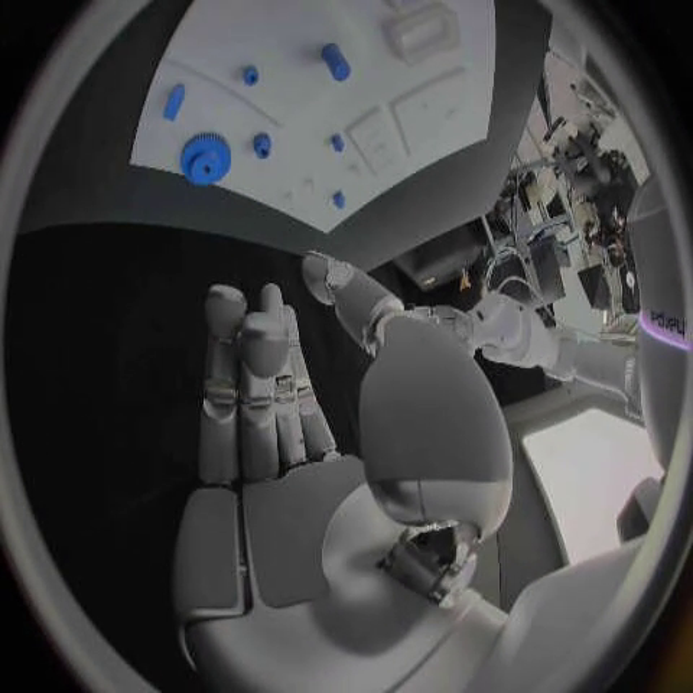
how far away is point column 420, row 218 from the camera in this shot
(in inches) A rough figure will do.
about 20 inches
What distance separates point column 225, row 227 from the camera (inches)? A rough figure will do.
about 11 inches
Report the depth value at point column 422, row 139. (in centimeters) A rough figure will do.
about 23 centimeters
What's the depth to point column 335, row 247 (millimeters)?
about 540 millimeters
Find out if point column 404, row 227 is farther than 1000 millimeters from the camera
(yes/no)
no
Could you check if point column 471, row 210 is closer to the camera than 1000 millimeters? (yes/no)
yes
